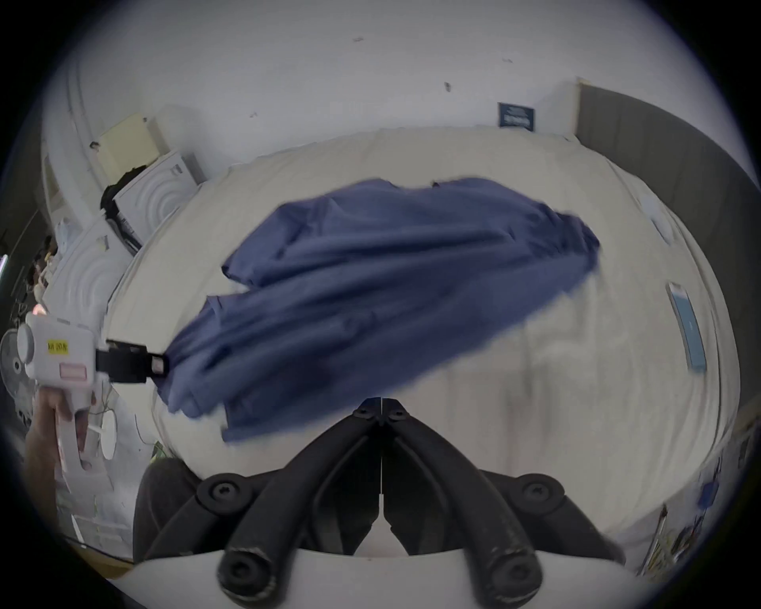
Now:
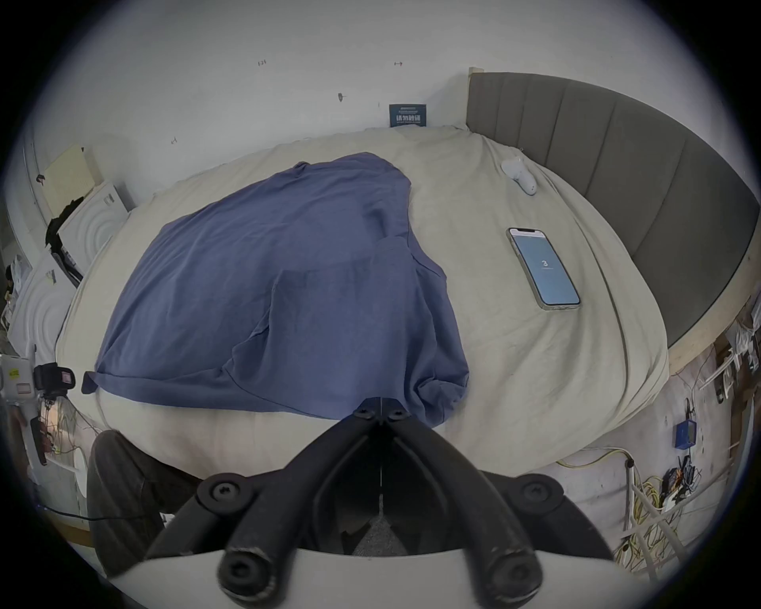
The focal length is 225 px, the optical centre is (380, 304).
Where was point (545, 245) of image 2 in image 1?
[687, 306]
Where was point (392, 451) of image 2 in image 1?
on the gripper
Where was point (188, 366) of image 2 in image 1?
hidden
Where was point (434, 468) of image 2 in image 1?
on the gripper
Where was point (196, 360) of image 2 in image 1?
hidden
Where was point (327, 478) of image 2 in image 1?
on the gripper
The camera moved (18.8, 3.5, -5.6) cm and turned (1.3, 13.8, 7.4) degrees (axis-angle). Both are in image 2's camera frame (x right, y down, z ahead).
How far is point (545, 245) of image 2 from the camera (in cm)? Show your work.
Match in image 1: (687, 306)
Lens distortion: too large to triangulate
Depth ≈ 27.4 cm
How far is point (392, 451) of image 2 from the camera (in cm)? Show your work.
Match in image 1: it moves with the camera, so can't triangulate
Depth ≈ 7.8 cm
